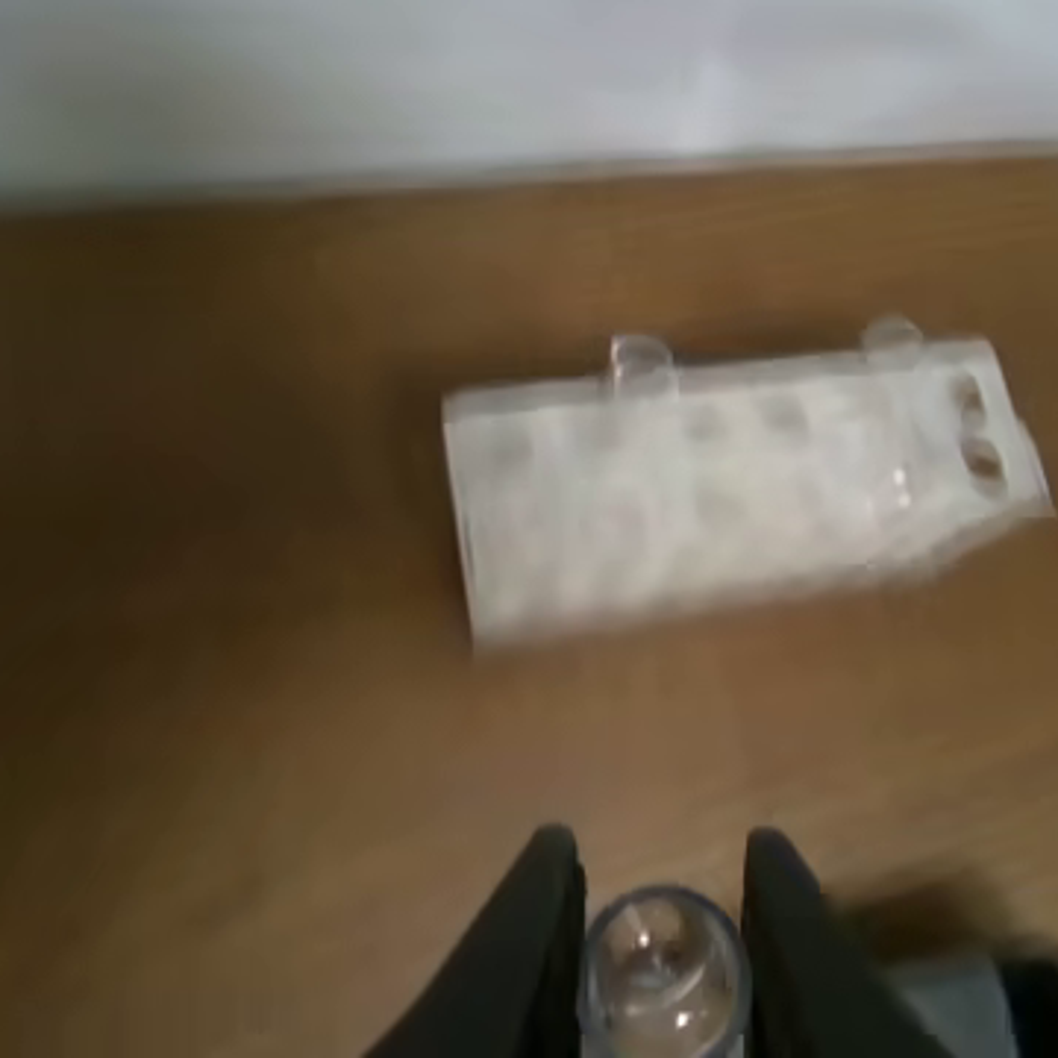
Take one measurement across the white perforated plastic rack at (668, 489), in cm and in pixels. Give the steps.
True span ≈ 17.5 cm
Edges: (456, 507), (1016, 417)
Span in the image = √((1016 - 456)² + (507 - 417)²) = 567 px
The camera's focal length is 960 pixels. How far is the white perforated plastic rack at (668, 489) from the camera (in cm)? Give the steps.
Distance from the camera = focal length · true span / span in the image = 960 · 17.5 / 567 = 29.6 cm
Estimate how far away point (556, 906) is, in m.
0.079
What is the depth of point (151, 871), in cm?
30.2
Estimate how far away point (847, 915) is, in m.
0.335
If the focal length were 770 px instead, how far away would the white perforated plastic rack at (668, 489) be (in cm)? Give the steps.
Distance from the camera = focal length · true span / span in the image = 770 · 17.5 / 567 = 23.8 cm
